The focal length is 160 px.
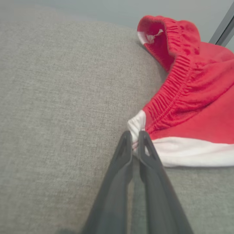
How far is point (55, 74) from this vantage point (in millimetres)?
141

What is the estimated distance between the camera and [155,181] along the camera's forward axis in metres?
0.066

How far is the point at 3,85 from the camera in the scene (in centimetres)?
12.6

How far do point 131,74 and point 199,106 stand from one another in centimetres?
7.0

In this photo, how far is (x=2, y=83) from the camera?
127 millimetres

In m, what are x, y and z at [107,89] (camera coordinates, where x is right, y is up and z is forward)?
(-0.007, 0.023, 0.137)

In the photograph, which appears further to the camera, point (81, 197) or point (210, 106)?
point (210, 106)

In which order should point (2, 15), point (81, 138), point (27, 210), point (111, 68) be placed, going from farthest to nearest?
point (2, 15) → point (111, 68) → point (81, 138) → point (27, 210)

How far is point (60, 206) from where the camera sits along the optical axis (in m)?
0.084

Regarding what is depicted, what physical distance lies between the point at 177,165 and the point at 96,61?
120mm

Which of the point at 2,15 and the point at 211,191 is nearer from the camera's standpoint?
the point at 211,191

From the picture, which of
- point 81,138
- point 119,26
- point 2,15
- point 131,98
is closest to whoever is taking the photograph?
point 81,138

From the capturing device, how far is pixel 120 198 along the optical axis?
0.062m

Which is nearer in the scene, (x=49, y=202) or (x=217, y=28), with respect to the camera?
(x=49, y=202)

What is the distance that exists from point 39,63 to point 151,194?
0.453 feet

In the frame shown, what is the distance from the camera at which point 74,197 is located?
0.285 ft

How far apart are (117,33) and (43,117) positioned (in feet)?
0.534

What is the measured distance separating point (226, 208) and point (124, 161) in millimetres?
73

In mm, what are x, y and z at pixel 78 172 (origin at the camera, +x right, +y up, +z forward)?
(-21, -31, 94)

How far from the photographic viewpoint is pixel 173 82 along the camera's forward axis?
4.80 inches

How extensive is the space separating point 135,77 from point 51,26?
0.406 ft

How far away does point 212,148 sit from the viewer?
0.111 meters

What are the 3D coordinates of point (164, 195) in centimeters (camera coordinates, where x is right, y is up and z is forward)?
(1.8, -3.0, 6.0)
